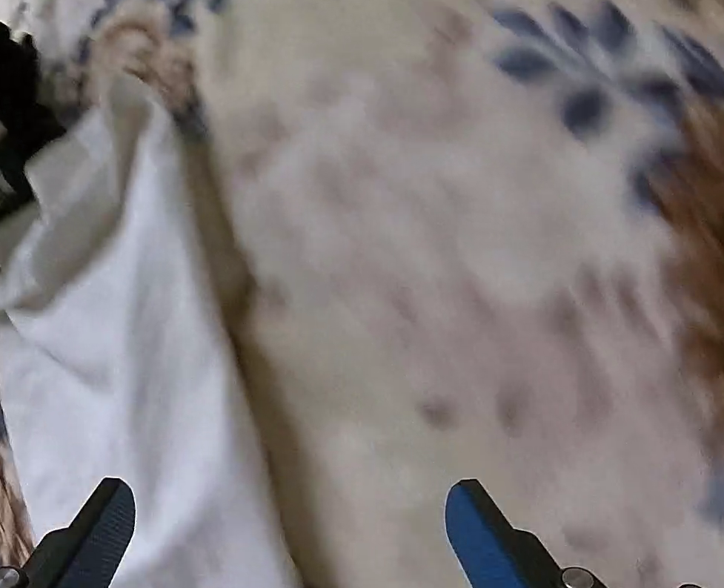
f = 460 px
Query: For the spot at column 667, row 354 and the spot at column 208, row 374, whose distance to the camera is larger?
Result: the spot at column 208, row 374
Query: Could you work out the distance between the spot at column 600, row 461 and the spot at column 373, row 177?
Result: around 0.149 metres
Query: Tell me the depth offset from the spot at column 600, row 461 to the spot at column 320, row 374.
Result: around 0.046 metres
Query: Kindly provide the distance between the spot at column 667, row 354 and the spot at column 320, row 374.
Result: around 0.147 metres
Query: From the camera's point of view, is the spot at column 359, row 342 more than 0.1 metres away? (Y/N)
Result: Y
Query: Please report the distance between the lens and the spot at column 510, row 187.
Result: around 0.176 metres
